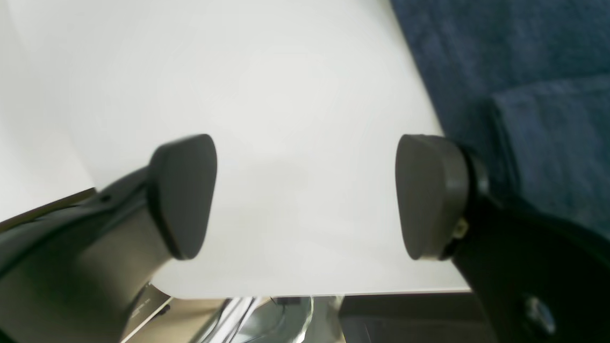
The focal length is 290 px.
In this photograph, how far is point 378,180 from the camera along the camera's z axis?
0.18 meters

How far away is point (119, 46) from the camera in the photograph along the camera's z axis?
238 mm

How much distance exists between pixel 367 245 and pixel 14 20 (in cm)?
38.5

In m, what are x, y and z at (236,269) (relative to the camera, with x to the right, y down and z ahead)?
(-0.061, 0.088, 0.264)

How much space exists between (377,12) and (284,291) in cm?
21.5

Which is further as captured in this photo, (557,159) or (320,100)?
(320,100)

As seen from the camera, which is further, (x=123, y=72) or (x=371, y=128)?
(x=123, y=72)

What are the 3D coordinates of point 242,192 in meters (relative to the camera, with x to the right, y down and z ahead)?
(-0.049, 0.017, 0.232)

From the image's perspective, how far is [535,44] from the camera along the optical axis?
4.97 inches

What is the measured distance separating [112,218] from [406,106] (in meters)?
0.14

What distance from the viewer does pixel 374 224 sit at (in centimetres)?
19.0

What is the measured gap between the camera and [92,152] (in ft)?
0.98

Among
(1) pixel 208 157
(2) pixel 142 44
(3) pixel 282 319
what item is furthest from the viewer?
(3) pixel 282 319

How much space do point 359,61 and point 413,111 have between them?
41mm

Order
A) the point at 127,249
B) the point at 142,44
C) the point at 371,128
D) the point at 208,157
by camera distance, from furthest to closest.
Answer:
the point at 142,44 > the point at 371,128 > the point at 208,157 > the point at 127,249

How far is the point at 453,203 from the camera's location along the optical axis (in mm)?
69

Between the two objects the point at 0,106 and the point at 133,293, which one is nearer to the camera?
the point at 133,293

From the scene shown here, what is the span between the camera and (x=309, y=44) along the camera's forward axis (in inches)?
6.74

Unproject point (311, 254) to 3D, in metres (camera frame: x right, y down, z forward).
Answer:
(0.005, 0.063, 0.221)

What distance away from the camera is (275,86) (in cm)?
18.9

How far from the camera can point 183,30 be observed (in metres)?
0.21

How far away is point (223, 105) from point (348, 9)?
107 millimetres

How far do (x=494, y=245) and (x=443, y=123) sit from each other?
10.0 cm
